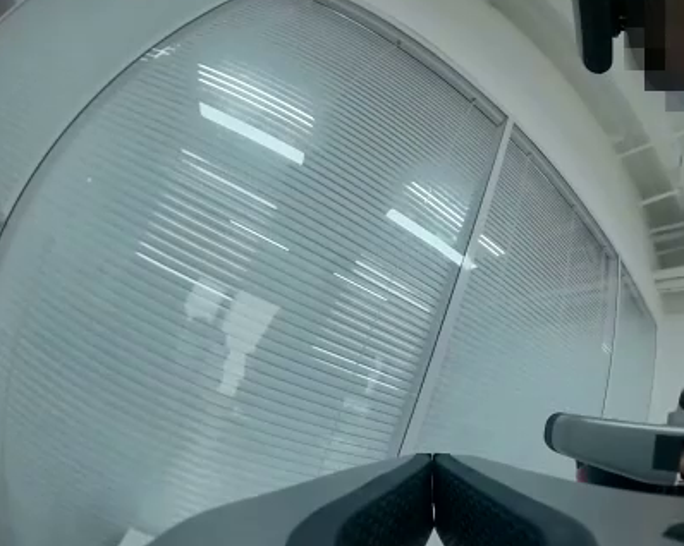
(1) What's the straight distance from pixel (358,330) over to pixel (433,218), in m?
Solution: about 0.367 m
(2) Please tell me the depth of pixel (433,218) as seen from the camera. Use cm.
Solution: about 68.0 cm
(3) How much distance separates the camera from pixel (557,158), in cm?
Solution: about 94.3 cm
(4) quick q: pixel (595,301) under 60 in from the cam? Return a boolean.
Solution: true
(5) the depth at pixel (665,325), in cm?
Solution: about 104.5 cm
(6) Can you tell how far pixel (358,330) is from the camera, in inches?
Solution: about 22.2 in
